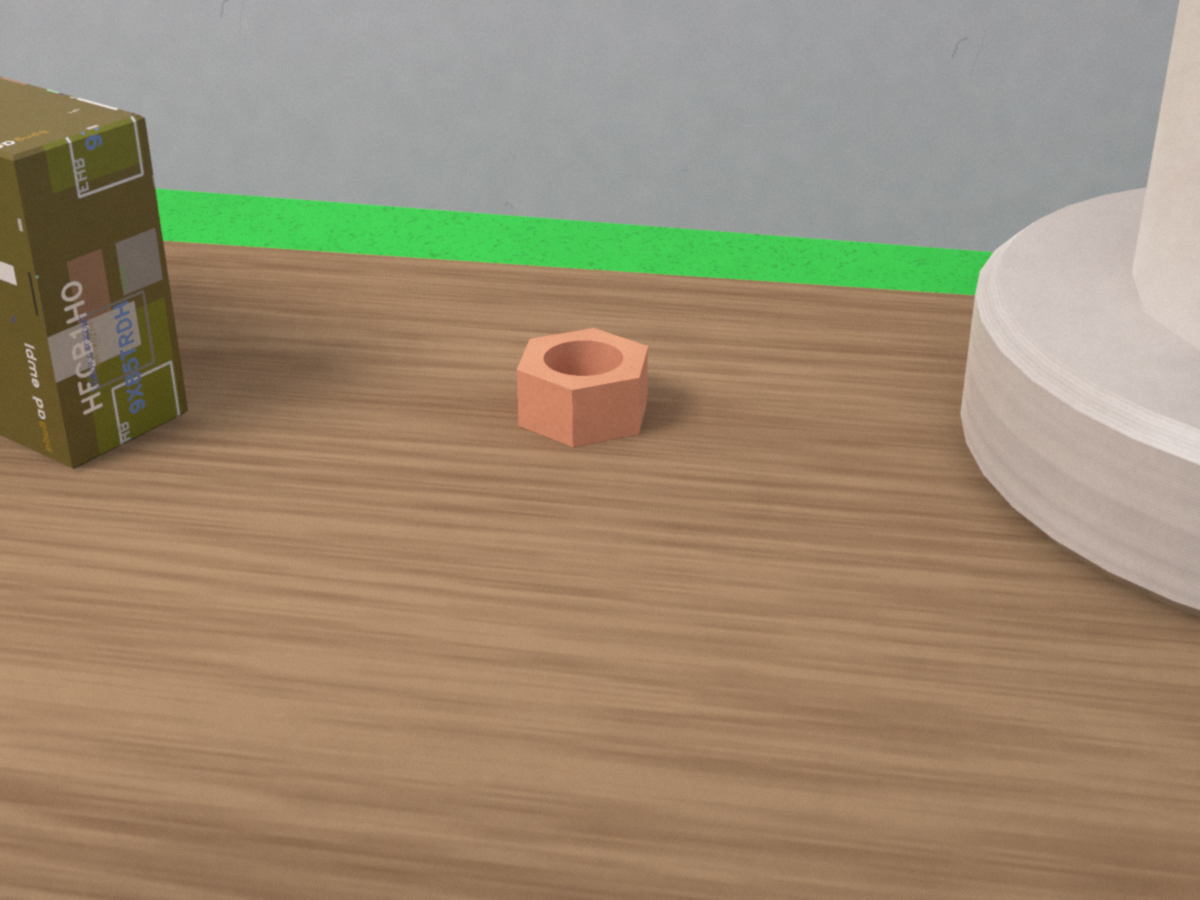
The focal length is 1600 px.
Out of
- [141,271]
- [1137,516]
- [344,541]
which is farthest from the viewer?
[141,271]

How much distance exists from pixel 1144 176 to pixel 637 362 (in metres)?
0.453

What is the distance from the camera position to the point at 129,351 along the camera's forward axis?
32.6cm

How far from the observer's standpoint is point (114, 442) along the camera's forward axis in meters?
0.330

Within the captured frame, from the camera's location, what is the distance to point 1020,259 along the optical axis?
328 mm

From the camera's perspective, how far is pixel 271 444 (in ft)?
1.093

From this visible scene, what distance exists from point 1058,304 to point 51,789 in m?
0.200

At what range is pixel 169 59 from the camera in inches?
30.68

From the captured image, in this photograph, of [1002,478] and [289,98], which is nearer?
[1002,478]

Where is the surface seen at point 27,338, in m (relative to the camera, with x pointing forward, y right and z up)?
(0.313, -0.112, 0.022)

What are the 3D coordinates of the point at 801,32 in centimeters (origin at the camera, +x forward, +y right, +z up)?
(71.0, 8.9, 18.5)

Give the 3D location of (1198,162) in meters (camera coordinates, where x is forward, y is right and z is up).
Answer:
(0.284, 0.106, 0.051)

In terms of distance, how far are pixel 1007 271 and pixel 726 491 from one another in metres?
0.073

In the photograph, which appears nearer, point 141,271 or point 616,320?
point 141,271

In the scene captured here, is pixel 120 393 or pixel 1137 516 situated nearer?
pixel 1137 516

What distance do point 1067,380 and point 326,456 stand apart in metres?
0.147

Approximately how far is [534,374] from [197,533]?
0.247ft

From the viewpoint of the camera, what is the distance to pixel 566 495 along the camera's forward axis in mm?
315

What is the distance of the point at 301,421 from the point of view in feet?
1.121

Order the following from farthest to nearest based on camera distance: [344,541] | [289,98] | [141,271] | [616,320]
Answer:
[289,98]
[616,320]
[141,271]
[344,541]

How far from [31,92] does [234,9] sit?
0.460m

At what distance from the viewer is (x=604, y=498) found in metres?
0.314

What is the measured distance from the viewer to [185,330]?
0.381 m
